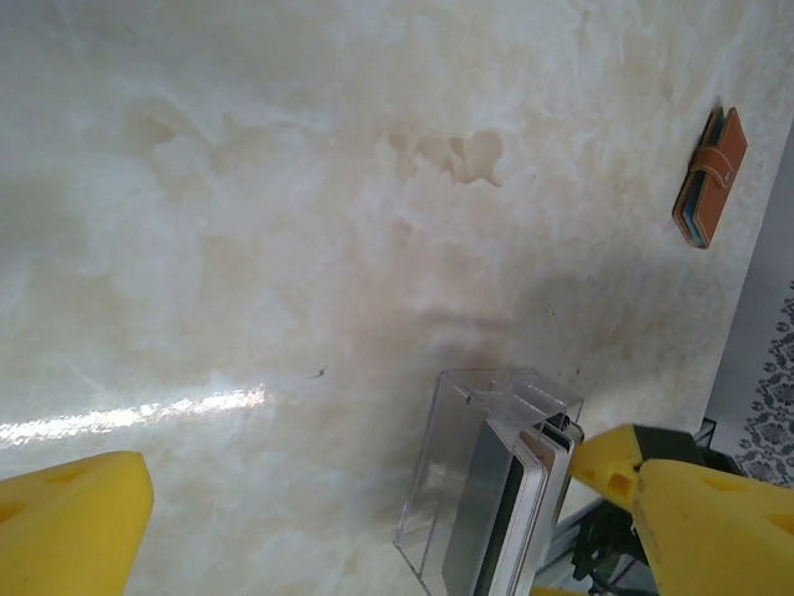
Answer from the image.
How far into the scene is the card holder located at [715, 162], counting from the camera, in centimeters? 40.8 centimeters
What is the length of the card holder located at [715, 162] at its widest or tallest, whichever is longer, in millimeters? 116 millimeters
